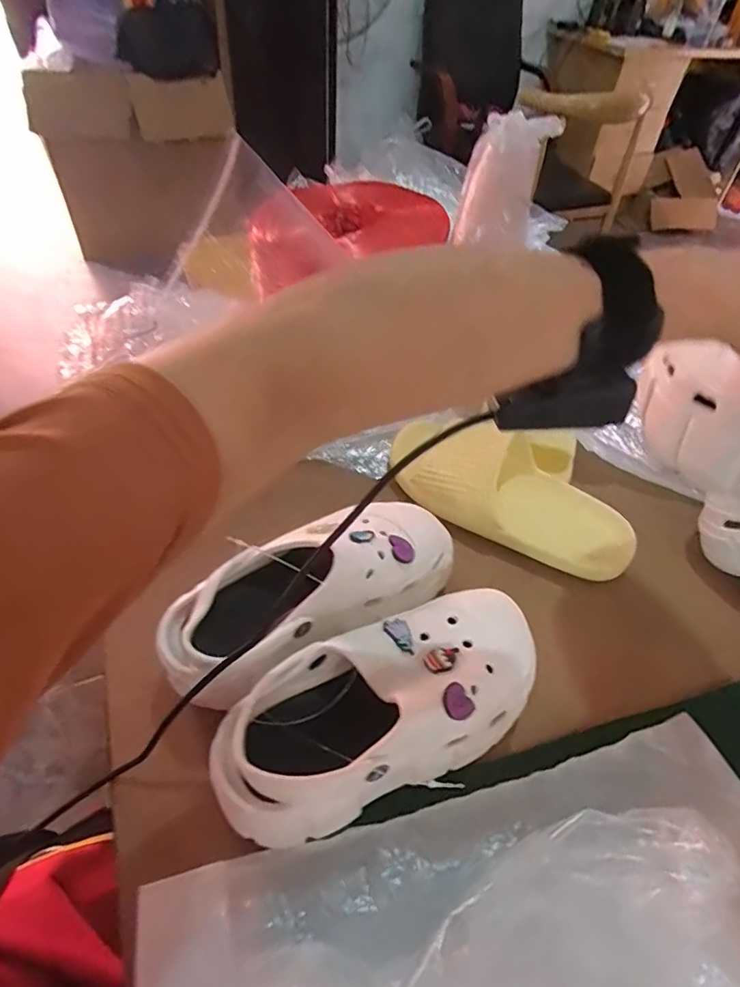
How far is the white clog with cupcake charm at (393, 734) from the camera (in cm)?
36.3
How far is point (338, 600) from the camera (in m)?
0.353
